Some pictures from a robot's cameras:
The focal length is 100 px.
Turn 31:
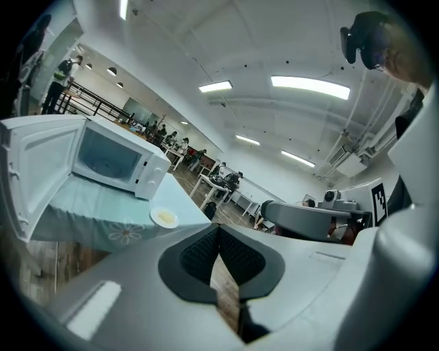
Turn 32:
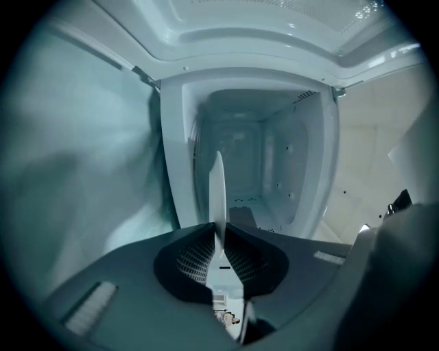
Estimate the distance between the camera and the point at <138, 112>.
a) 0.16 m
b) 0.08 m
b)

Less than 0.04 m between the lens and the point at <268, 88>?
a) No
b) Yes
a)

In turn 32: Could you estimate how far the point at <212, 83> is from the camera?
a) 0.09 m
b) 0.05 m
a)

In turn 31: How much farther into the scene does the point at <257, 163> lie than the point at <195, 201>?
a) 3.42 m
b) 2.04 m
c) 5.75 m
b)

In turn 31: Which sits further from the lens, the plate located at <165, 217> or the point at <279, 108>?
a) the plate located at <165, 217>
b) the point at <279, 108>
b)

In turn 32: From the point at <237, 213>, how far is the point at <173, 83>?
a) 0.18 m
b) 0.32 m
b)

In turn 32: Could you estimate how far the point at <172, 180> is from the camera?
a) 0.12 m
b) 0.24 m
a)

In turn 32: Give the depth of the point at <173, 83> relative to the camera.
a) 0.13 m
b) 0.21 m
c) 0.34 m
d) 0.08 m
d)

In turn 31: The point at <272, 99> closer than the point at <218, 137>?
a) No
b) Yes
b)

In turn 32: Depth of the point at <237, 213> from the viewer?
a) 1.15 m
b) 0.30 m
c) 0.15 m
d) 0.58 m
b)

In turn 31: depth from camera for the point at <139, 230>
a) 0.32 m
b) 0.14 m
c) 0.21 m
a)

